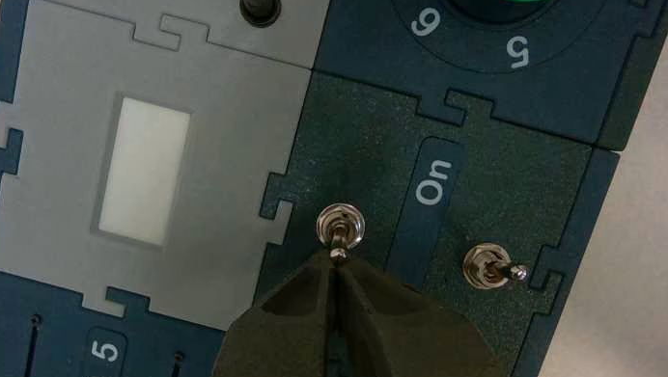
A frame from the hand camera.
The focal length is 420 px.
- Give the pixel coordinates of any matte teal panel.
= (398,113)
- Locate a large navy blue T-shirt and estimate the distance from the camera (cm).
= Can't see any large navy blue T-shirt.
